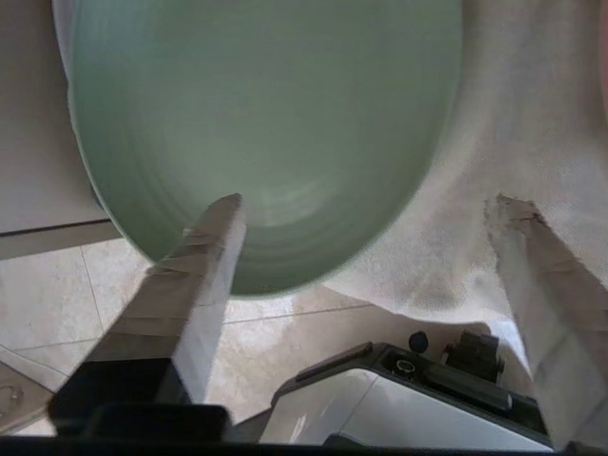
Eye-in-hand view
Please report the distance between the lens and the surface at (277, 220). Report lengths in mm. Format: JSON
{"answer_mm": 190}
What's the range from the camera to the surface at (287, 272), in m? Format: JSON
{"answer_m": 0.181}
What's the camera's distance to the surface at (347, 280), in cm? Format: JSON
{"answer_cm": 19.7}
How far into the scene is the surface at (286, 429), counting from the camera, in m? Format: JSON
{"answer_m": 0.528}
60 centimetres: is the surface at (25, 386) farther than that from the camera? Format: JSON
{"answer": true}
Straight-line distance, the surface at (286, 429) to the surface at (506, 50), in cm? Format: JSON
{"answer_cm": 51.7}
